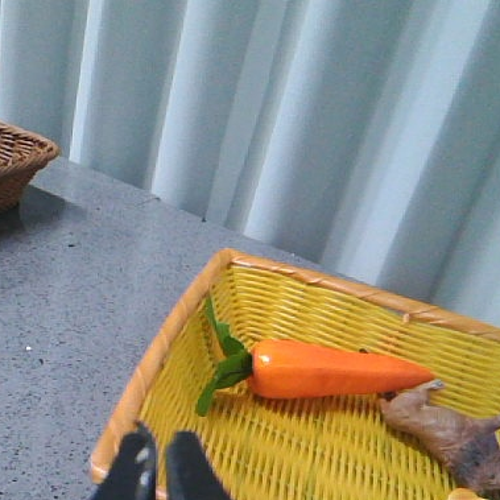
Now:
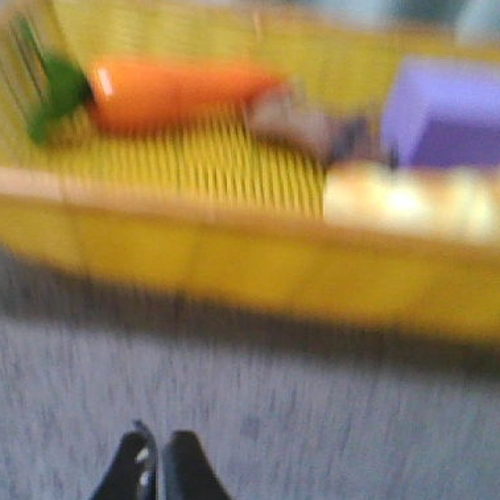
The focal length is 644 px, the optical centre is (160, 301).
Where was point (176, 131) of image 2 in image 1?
[320, 405]
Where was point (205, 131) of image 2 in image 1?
[345, 409]
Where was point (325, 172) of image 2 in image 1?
[449, 479]
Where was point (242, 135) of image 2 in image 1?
[378, 419]
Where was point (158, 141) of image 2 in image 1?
[302, 414]
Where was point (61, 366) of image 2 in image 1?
out of view
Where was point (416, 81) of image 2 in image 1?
out of view
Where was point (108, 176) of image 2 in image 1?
[254, 446]
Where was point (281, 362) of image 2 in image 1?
out of view
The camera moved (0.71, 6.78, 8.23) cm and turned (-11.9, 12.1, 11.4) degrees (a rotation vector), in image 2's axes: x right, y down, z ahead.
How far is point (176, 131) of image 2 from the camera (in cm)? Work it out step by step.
Same point in image 1: (320, 405)
Lens distortion: small
Corrected for the turn = (320, 405) rotated by (11.9, -12.1, -11.4) degrees = (184, 251)
Disparity in y = 251 - 131 = 120 px
Pixels from centre = 251 - 301 = -50 px
Depth = (focal length * move down - pixels from centre * move ahead) / disparity = (644 * 6.78 - (-50) * 8.23) / 120 = (4366.32 - (-411.5)) / 120 = 4777.82 / 120 = 39.8 cm
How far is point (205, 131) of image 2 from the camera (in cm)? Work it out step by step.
Same point in image 1: (345, 409)
Lens distortion: small
Corrected for the turn = (345, 409) rotated by (11.9, -12.1, -11.4) degrees = (207, 249)
Disparity in y = 249 - 131 = 118 px
Pixels from centre = 249 - 301 = -52 px
Depth = (focal length * move down - pixels from centre * move ahead) / disparity = (644 * 6.78 - (-52) * 8.23) / 118 = (4366.32 - (-427.96)) / 118 = 4794.28 / 118 = 40.6 cm
